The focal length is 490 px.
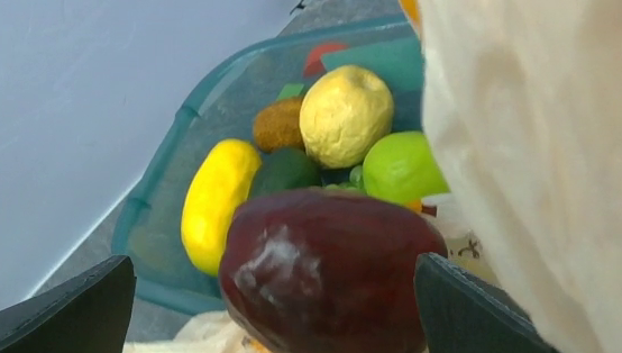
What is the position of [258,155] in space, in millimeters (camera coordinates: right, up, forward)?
(-47, 18, 427)

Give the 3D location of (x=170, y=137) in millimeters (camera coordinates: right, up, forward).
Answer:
(-124, 34, 420)

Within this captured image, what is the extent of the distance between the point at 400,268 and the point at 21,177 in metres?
0.534

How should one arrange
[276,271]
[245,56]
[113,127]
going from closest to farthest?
[276,271] → [245,56] → [113,127]

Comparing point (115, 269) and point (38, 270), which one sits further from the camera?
point (38, 270)

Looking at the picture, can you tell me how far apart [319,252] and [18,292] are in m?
0.592

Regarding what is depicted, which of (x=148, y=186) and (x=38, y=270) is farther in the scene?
(x=38, y=270)

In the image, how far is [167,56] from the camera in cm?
60.1

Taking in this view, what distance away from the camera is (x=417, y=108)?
1.302 feet

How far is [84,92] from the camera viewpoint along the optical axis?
0.554m

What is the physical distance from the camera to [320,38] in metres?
0.405

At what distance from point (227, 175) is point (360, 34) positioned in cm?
15.4

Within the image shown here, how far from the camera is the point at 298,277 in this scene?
148mm

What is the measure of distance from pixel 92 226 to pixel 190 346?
41.5 cm

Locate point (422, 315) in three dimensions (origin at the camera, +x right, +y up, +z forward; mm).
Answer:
(33, -41, 142)

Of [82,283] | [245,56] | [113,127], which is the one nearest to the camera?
[82,283]

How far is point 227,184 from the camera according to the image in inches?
15.53

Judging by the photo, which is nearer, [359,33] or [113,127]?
[359,33]

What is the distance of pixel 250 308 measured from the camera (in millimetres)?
154

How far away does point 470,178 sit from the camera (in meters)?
0.082

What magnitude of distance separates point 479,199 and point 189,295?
0.818 feet

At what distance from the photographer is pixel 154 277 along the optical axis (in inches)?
13.56

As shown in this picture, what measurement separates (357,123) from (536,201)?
29.5cm
